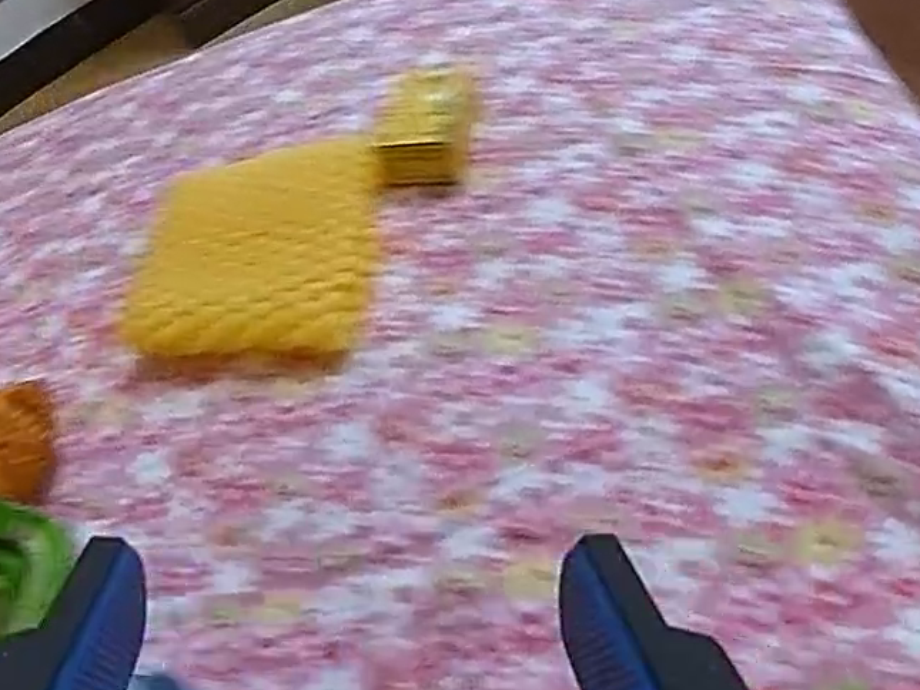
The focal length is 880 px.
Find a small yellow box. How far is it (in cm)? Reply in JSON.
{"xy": [428, 109], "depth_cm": 28.0}
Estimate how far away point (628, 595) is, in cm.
9.8
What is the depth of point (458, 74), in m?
0.29
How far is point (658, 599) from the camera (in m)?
0.16
